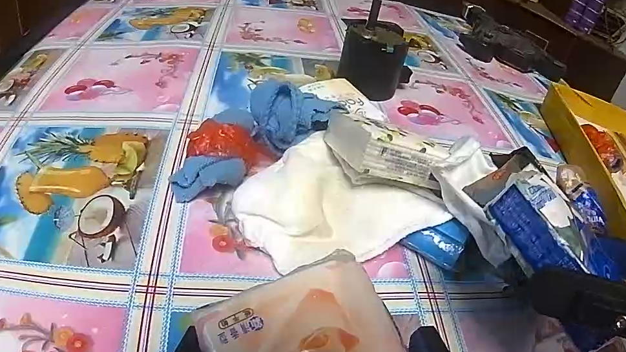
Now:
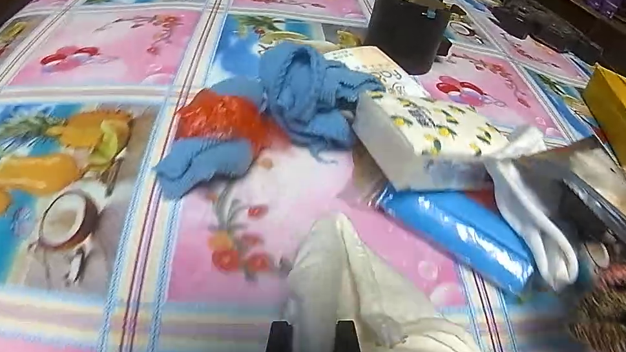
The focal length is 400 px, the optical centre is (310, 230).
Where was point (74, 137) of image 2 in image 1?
[101, 154]
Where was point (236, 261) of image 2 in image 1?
[230, 244]
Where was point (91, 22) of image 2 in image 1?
[105, 57]
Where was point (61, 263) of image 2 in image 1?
[96, 247]
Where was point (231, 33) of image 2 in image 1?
[225, 68]
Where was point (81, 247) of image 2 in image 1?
[112, 236]
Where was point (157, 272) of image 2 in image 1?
[172, 252]
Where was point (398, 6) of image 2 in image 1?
[362, 44]
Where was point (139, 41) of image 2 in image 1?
[148, 75]
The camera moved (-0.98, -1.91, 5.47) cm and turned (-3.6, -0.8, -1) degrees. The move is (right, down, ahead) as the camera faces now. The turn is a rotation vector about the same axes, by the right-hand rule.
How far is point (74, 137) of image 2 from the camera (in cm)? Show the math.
Same point in image 1: (101, 154)
Lens distortion: too large to triangulate
Estimated depth ≈ 18.5 cm
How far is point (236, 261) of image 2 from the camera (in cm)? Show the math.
Same point in image 1: (230, 244)
Lens distortion: small
With the camera's turn undone = (230, 244) rotated by (3.6, 0.8, 1) degrees = (236, 218)
Disparity in y = 218 - 261 = -43 px
Pixels from centre = 218 - 230 = -12 px
Depth = (focal length * move down - pixels from centre * move ahead) / disparity = (400 * (-1.91) - (-12) * 5.47) / (-43) = (-764 - (-65.64)) / (-43) = -698.36 / (-43) = 16.2 cm
